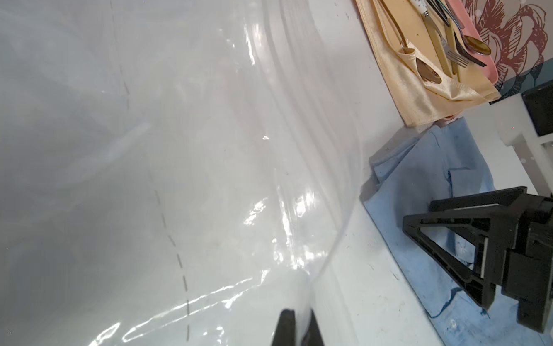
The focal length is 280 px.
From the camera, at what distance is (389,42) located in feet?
1.082

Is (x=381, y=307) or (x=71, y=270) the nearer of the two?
(x=71, y=270)

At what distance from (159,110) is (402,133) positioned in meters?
0.263

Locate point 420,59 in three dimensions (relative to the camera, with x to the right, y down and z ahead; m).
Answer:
(0.200, -0.148, 0.369)

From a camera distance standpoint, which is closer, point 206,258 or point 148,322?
point 148,322

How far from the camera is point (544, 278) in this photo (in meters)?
0.173

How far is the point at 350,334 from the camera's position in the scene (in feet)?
0.729

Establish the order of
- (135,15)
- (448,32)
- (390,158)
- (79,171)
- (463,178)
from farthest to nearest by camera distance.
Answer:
(448,32), (463,178), (390,158), (135,15), (79,171)

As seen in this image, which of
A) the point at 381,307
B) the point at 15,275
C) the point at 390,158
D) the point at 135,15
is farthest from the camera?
the point at 390,158

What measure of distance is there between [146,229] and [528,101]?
0.251 m

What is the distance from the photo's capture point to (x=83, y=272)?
158 mm

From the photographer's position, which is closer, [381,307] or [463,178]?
[381,307]

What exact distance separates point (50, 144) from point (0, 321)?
8.3cm

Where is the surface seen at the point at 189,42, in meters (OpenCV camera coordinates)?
(-0.068, -0.097, 0.222)

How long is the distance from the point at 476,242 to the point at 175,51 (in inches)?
11.02

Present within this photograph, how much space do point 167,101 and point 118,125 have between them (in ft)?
0.117

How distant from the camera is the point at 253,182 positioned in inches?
8.52

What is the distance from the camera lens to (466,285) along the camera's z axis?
0.692 ft

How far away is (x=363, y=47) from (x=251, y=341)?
1.021 ft

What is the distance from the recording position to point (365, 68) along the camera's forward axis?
0.322 meters

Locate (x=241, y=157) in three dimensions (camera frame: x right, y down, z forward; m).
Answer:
(-0.027, -0.012, 0.217)

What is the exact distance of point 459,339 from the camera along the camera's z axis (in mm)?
276

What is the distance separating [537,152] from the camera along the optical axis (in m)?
0.165
